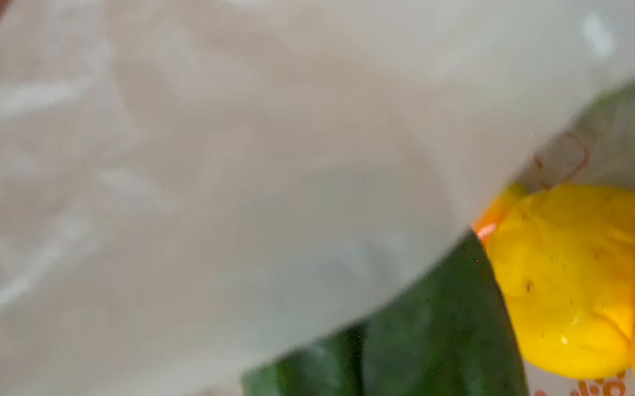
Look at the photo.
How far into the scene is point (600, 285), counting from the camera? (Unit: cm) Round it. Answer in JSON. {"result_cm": 16}
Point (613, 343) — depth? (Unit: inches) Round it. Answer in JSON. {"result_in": 6}
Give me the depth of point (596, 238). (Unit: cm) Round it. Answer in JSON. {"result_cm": 17}
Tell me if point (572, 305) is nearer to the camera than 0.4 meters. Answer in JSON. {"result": true}
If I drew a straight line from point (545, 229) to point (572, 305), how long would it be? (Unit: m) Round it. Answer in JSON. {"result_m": 0.03}
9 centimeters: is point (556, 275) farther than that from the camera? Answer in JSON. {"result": true}
